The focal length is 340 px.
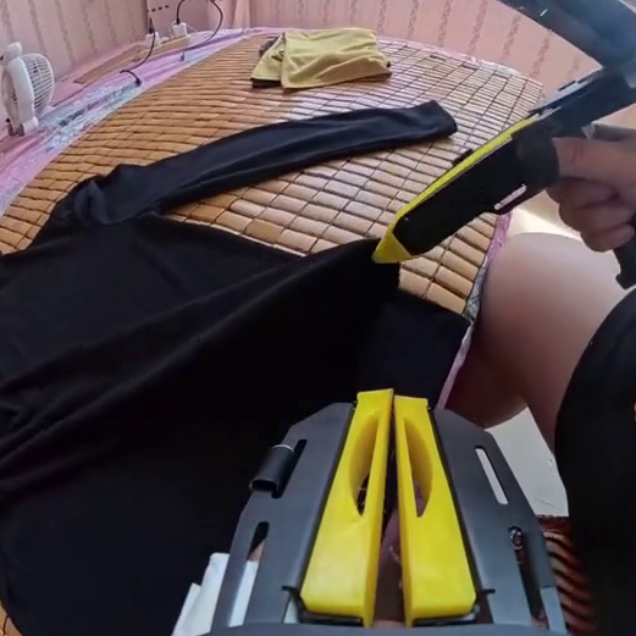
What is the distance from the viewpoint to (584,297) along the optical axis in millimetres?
211

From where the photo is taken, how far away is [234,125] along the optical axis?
49.5cm

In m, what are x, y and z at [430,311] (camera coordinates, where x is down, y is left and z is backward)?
(-0.007, -0.089, -0.268)

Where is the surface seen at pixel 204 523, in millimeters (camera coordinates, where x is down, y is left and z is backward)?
(129, 82, -199)

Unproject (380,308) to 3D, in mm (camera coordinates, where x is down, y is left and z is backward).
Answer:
(-8, -49, -273)

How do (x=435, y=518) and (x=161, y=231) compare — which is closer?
(x=435, y=518)

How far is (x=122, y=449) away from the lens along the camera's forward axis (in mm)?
232

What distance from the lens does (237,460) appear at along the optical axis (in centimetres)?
22.0

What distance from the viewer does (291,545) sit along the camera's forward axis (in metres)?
0.063

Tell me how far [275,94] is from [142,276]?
41.9cm

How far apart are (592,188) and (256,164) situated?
1.180 ft

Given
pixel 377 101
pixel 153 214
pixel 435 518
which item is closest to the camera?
pixel 435 518

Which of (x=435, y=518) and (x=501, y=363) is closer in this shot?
(x=435, y=518)

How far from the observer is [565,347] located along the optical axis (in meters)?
0.212

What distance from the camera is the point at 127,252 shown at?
0.346m

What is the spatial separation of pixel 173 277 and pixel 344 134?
28.0cm

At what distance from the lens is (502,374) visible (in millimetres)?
300

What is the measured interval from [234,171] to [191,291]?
6.94 inches

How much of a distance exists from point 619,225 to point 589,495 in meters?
0.185

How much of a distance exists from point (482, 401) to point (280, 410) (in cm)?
26.0

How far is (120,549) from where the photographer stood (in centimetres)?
19.2

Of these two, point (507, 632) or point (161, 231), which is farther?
point (161, 231)

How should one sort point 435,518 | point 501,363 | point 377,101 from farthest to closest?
point 377,101, point 501,363, point 435,518
